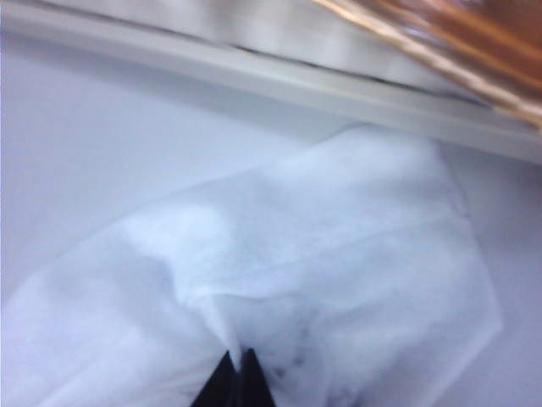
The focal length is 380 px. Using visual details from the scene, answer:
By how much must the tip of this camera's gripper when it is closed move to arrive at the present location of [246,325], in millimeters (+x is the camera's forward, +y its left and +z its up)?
(25, 0, -1)

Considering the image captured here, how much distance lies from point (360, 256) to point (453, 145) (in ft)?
0.156

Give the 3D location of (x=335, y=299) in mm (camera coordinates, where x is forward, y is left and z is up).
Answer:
(120, -19, -30)

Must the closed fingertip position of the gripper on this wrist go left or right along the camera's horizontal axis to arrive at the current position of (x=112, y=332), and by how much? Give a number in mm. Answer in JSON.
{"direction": "left", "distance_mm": 46}

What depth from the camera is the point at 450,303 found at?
4.57 inches

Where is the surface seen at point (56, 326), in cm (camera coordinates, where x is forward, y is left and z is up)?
(13.3, 7.6, -4.3)

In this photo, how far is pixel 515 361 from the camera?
0.358ft

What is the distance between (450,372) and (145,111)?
0.139 meters

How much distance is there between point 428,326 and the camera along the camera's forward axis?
116 mm

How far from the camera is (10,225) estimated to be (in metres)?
0.154

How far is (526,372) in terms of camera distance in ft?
0.350

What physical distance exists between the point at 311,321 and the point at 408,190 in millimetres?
53

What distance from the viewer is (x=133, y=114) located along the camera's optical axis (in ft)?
0.503

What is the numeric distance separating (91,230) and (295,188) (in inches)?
3.08

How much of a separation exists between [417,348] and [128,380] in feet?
0.298

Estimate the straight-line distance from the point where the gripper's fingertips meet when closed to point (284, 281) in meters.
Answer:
0.032

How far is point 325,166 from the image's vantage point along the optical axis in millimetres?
134

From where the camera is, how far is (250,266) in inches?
4.94

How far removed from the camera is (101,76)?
16.3 cm

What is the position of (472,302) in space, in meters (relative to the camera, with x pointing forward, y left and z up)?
(0.116, -0.059, -0.030)

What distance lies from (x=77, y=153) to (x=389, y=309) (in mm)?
132
